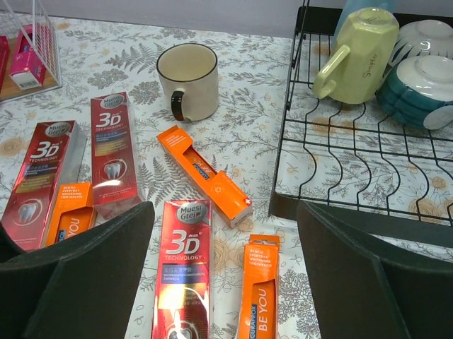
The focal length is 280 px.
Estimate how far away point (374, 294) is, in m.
0.071
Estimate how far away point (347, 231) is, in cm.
9.9
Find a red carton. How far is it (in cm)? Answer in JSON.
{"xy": [182, 304], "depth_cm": 26.9}
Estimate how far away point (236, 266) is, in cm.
32.7
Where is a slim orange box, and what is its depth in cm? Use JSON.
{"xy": [257, 324], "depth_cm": 27.1}
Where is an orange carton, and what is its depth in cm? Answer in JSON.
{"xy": [74, 215], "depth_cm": 33.9}
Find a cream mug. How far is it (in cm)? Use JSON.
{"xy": [186, 67], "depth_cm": 43.1}
